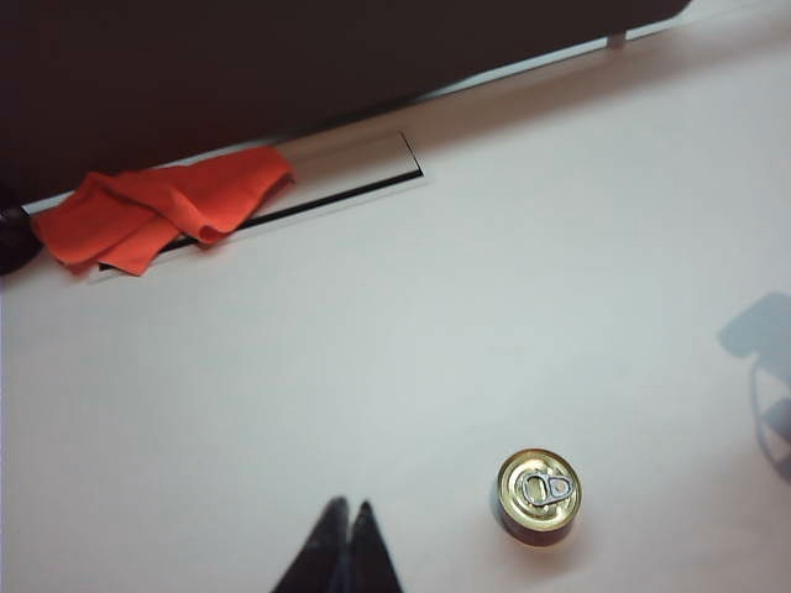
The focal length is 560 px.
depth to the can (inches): 13
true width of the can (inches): 2
